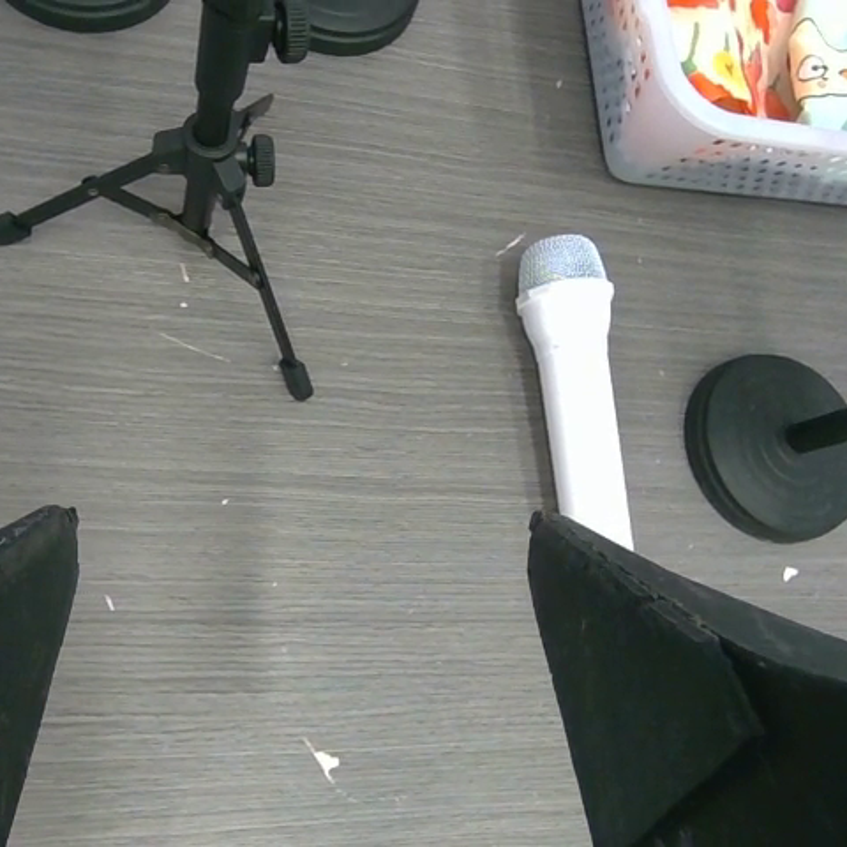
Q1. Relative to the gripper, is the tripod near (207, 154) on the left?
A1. yes

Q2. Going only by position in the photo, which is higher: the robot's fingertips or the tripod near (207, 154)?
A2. the tripod near (207, 154)

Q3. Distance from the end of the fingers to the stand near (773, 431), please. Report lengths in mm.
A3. 375

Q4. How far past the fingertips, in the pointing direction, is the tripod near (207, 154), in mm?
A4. 201

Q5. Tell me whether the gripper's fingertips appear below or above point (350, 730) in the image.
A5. above

